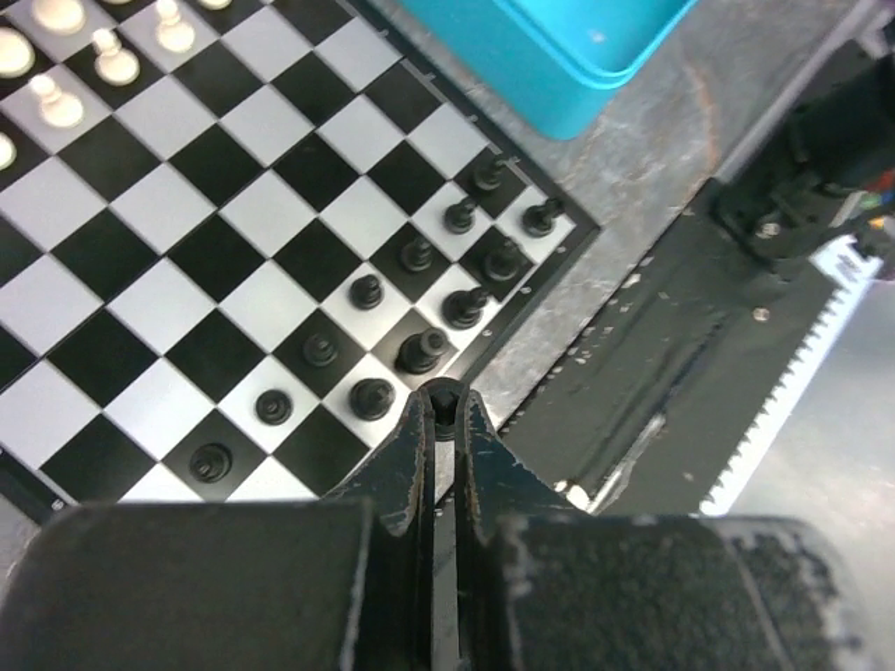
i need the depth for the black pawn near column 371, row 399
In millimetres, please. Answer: The depth is 244 mm.
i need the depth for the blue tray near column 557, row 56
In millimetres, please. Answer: The depth is 268 mm.
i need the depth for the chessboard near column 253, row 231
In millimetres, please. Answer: The depth is 253 mm.
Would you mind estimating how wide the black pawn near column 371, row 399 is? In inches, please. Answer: I'd say 0.8 in.
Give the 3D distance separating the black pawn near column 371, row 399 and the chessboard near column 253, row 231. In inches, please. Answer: ~3.8 in
